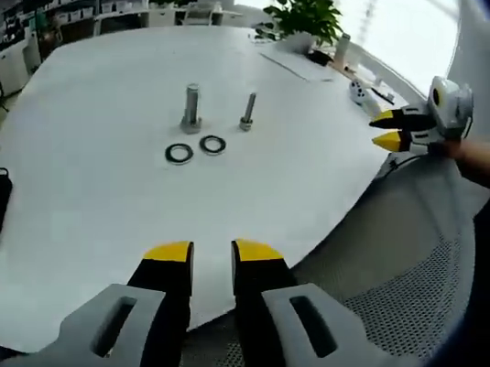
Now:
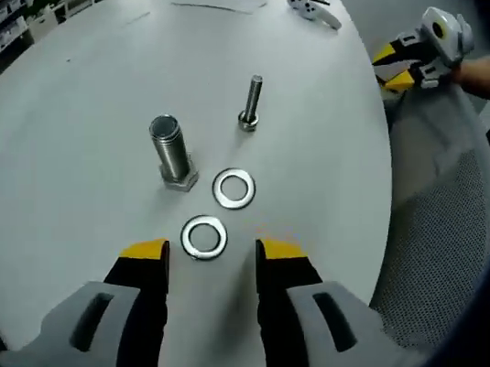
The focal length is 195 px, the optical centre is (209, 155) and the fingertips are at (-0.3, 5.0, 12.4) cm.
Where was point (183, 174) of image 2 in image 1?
[191, 122]
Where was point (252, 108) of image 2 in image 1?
[250, 113]
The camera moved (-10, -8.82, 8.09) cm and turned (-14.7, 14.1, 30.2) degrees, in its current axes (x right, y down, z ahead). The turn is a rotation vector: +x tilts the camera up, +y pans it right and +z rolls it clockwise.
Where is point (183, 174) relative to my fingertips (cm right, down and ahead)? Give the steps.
Match in image 1: (191, 122)
Lens distortion: small
Corrected for the turn = (191, 122) rotated by (14.7, -14.1, -30.2) degrees = (108, 95)
Disparity in y = 95 − 174 = -79 px
Pixels from centre = 95 − 155 = -60 px
Depth = (focal length × move down − pixels from centre × move ahead) / disparity = (195 × (-8.82) − (-60) × 8.09) / (-79) = (-1719.9 − (-485.4)) / (-79) = -1234.5 / (-79) = 15.6 cm
Right of the camera = (x − centre x) × depth / focal length = (183 − 209) × 15.6 / 195 = -2.1 cm
Down from the camera = (y − centre y) × depth / focal length = (174 − 155) × 15.6 / 195 = 1.5 cm
From the fingertips = (right, down, depth) − fingertips = (-2.1, 1.5, 15.6) − (-0.3, 5.0, 12.4) = (-1.8, -3.5, 3.2) cm
Between the fingers? no
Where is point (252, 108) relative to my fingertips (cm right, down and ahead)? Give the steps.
Match in image 1: (250, 113)
Lens distortion: small
Corrected for the turn = (250, 113) rotated by (14.7, -14.1, -30.2) degrees = (162, 55)
Disparity in x = 162 − 252 = -90 px
Pixels from centre = 162 − 209 = -47 px
Depth = (focal length × move right − pixels from centre × move ahead) / disparity = (195 × (-10) − (-47) × 8.09) / (-90) = (-1950 − (-380.23)) / (-90) = -1569.77 / (-90) = 17.4 cm
Right of the camera ≈ 4.0 cm
Down from the camera ≈ -4.4 cm
From the fingertips = (right, down, depth) − fingertips = (4.0, -4.4, 17.4) − (-0.3, 5.0, 12.4) = (4.3, -9.4, 5.0) cm
Between the fingers? no
